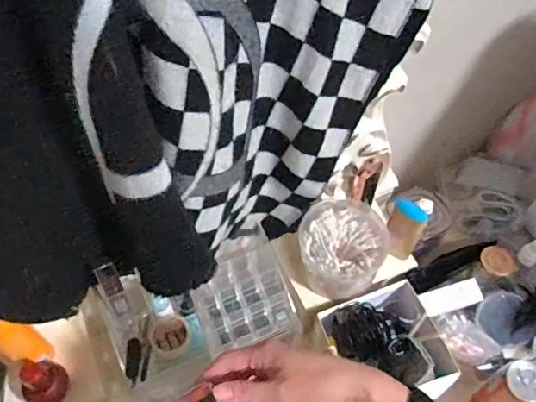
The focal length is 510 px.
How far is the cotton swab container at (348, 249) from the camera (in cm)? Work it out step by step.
Edge pixels: (342, 199), (342, 299)
Physical span ≈ 13.6 cm
Apparent span = 299 − 199 = 100 px
Depth = focal length × physical span / apparent span = 510 × 13.6 / 100 = 69.4 cm
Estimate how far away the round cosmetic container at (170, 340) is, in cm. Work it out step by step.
Edge pixels: (170, 315), (170, 359)
Physical span ≈ 5.5 cm
Apparent span = 359 − 315 = 44 px
Depth = focal length × physical span / apparent span = 510 × 5.5 / 44 = 63.8 cm
